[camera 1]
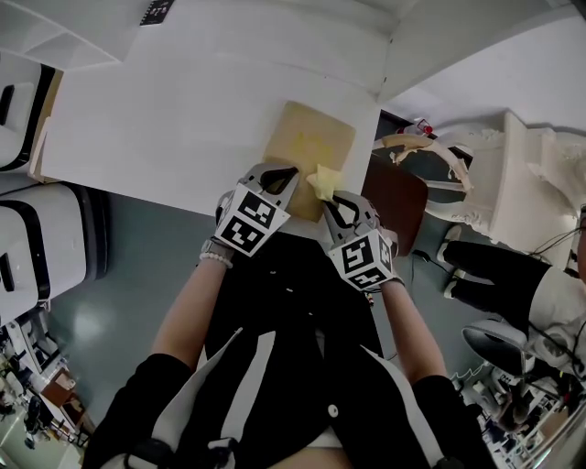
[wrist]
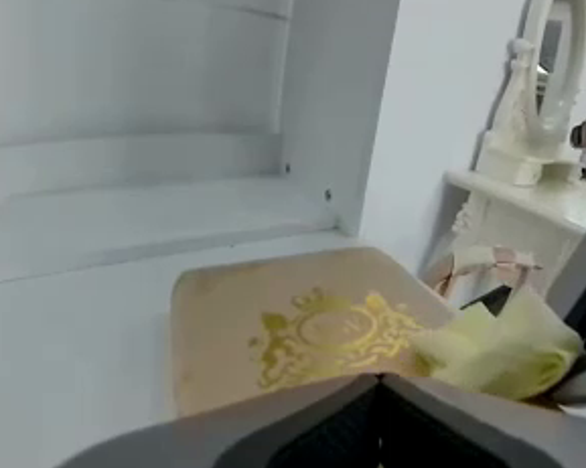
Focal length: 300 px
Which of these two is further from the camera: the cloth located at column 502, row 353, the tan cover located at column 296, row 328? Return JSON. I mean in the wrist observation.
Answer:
{"value": "tan cover"}
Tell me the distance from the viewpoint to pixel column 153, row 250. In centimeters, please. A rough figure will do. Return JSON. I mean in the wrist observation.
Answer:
{"value_cm": 30}
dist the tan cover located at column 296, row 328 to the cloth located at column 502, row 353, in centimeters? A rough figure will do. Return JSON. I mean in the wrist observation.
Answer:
{"value_cm": 10}
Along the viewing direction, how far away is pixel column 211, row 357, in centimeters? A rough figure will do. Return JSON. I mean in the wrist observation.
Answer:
{"value_cm": 15}
